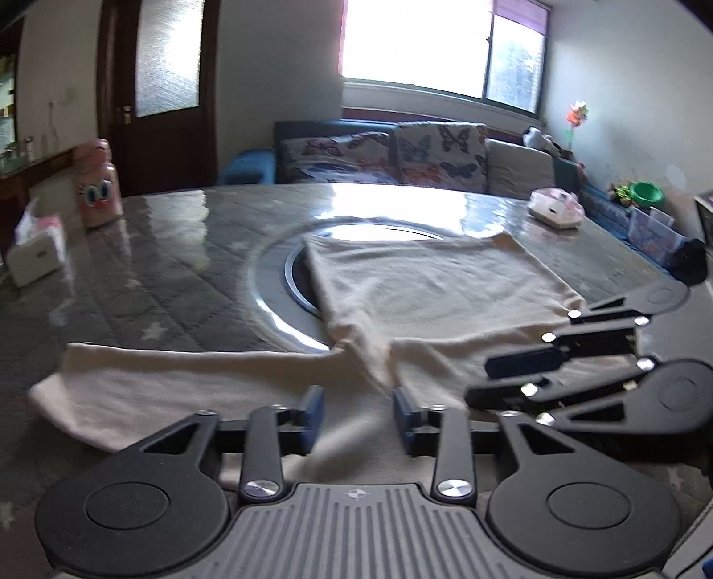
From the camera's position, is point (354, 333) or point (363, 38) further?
point (363, 38)

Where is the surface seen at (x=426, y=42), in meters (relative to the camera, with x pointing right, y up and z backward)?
(0.578, 2.316, -2.080)

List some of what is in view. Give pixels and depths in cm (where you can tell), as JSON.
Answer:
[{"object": "pink cartoon-face jar", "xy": [99, 187], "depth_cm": 39.0}, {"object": "round metal inset", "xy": [285, 285], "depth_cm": 31.4}, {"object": "grey quilted table", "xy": [178, 267], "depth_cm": 32.4}, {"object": "white tissue box", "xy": [38, 250]}, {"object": "pink-white box", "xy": [555, 207], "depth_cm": 53.8}]

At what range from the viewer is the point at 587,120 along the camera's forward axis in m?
1.968

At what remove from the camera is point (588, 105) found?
74.43 inches

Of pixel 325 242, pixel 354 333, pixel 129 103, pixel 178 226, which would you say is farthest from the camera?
pixel 129 103

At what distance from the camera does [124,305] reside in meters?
0.263

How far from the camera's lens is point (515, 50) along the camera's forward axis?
2153 mm

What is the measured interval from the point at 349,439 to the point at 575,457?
12.6 centimetres

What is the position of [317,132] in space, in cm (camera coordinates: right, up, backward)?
(-23.9, 104.3, -169.3)

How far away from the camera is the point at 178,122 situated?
5.532ft

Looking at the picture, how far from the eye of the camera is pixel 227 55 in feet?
4.577

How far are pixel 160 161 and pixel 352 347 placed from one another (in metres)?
2.338

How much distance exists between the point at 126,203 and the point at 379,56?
8.390ft

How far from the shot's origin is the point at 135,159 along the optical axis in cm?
174.3

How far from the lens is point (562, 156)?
219.6 cm

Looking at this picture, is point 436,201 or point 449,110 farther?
point 449,110

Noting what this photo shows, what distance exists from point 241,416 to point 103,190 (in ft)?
1.612
